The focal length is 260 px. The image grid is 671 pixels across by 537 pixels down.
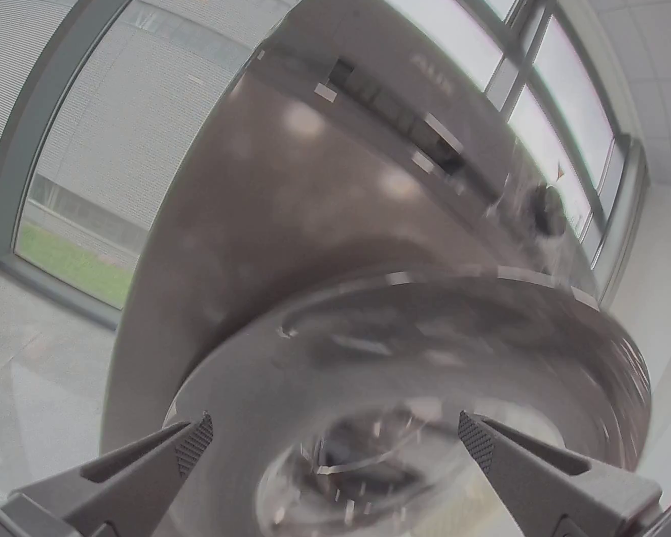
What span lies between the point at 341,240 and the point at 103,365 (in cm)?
86.2

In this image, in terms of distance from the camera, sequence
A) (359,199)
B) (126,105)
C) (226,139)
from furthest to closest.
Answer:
1. (126,105)
2. (359,199)
3. (226,139)

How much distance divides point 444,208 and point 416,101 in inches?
3.23

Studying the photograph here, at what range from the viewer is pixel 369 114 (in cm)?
16.2

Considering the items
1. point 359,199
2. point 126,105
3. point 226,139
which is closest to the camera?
point 226,139

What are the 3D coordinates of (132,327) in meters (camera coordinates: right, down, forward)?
(-0.143, 0.040, 0.153)

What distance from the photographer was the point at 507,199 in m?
0.207

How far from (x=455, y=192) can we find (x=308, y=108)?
4.94 inches

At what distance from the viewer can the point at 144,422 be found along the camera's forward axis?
0.168 metres

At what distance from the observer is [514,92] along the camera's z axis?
93.3 cm

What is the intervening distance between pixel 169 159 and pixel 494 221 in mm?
914

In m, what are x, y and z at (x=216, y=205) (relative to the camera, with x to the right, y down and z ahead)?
(-0.073, -0.039, 0.153)

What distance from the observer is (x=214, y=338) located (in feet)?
0.566

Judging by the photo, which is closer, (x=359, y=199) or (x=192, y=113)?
(x=359, y=199)

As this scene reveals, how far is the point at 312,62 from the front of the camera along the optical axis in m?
0.143

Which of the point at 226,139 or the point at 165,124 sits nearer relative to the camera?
the point at 226,139

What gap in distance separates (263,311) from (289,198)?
0.080 metres

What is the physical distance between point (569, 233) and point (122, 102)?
3.823ft

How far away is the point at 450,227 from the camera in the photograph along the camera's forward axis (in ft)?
0.666

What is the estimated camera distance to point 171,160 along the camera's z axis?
0.739 meters

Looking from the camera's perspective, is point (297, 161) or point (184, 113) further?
point (184, 113)

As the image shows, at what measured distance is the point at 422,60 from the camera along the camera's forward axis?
158 mm

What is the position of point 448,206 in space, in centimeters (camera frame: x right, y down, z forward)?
(8.9, -4.9, 19.7)
